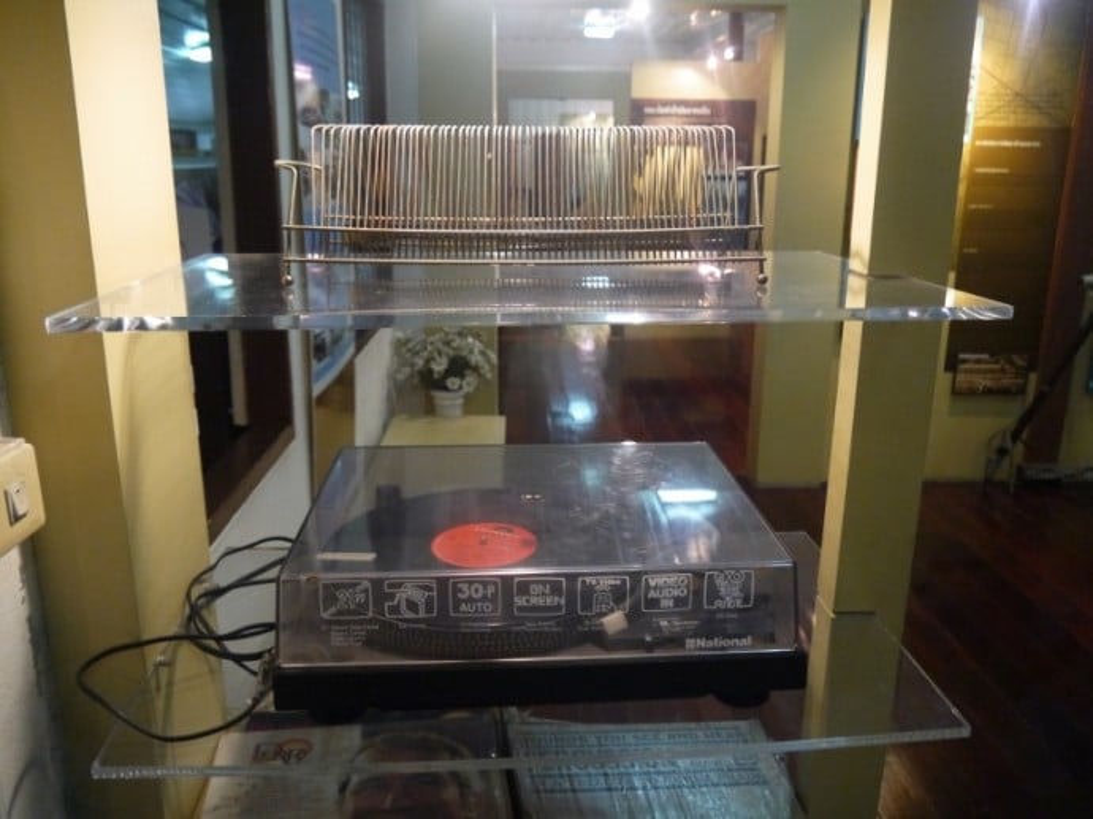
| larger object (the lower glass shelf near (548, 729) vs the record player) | The lower glass shelf. |
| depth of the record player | 112.2 cm. |
